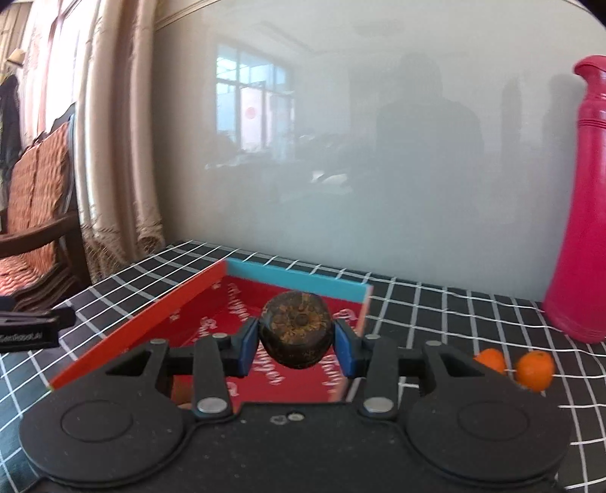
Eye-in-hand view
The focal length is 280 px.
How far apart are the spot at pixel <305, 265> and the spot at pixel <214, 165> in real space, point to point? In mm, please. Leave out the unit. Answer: 273
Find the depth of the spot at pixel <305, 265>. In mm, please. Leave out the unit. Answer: 442
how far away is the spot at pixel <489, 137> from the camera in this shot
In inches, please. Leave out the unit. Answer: 12.0
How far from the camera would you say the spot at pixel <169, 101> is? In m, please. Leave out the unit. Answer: 0.515
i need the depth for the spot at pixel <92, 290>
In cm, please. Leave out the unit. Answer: 34.0
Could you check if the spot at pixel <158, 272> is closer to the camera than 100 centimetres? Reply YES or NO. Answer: YES
